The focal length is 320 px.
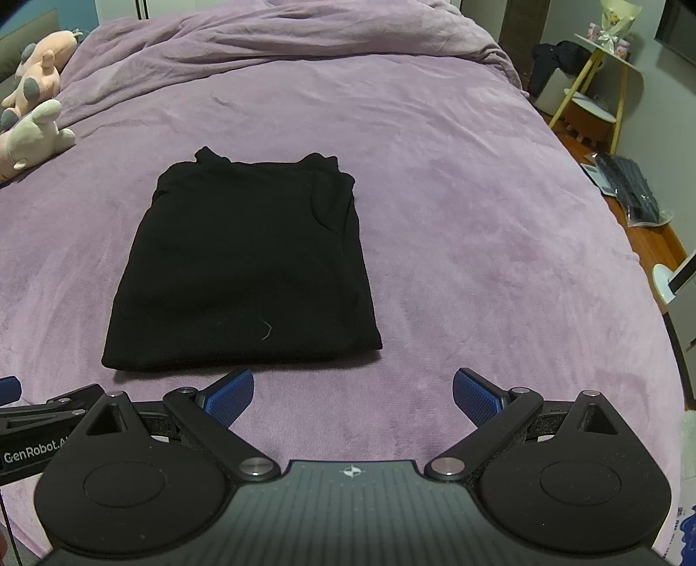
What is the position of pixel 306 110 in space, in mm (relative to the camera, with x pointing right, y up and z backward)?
(-74, 303, -470)

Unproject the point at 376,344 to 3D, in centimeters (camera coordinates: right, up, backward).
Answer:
(1.8, -3.5, -22.5)

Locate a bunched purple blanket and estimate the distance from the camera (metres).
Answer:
(283, 31), 0.615 metres

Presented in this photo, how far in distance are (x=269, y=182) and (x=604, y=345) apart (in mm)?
379

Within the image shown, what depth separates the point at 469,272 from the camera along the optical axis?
27.8cm

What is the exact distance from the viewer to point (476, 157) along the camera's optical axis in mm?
394

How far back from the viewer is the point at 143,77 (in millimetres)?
590

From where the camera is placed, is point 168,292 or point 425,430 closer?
point 425,430

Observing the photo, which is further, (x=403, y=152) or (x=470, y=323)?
(x=403, y=152)

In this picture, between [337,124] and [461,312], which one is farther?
[337,124]

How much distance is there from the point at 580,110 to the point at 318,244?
2.021 metres

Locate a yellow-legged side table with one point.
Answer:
[621,100]

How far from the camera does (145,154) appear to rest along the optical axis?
0.418 m

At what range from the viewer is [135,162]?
0.407 meters

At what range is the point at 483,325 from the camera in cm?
24.5

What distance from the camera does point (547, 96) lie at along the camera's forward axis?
5.073 feet

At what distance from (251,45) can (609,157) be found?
1.823 meters

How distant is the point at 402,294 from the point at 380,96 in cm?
42.9

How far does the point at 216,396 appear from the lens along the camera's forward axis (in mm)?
96
